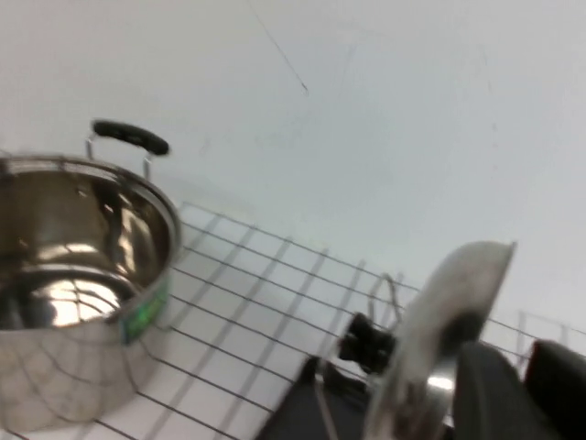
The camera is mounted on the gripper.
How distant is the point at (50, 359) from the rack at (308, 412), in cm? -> 22.7 centimeters
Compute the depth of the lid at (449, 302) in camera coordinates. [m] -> Maybe 0.334 meters.
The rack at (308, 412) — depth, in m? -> Roughly 0.499 meters.
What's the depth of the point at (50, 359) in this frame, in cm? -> 38.3 centimeters from the camera.
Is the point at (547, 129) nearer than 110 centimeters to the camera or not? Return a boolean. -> True
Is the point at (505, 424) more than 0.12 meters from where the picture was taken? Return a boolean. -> False
